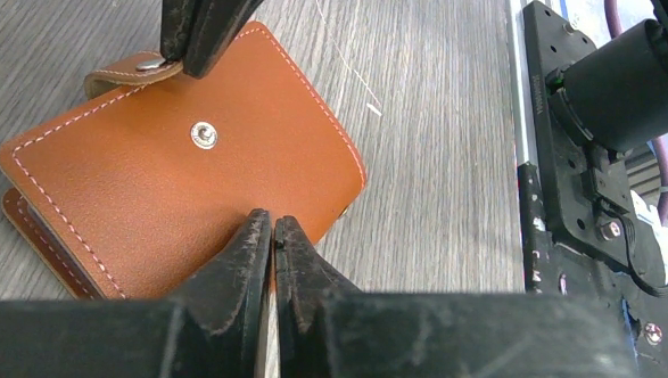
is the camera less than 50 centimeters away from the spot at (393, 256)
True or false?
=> true
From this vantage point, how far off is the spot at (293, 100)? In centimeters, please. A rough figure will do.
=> 17 centimeters from the camera.
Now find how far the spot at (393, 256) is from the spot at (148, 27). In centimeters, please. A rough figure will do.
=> Somewhere around 13 centimeters.
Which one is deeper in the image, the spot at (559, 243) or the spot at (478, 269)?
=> The spot at (559, 243), I'd say.
